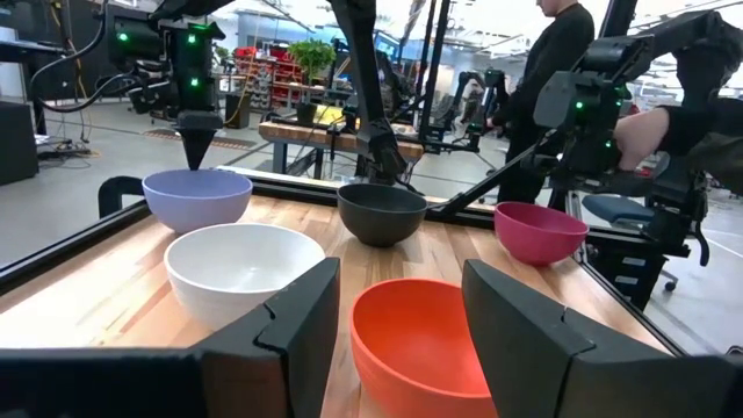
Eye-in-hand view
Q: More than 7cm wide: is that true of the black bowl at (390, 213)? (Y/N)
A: Y.
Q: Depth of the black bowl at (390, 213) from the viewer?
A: 55cm.
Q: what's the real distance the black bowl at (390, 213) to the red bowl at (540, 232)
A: 24cm.
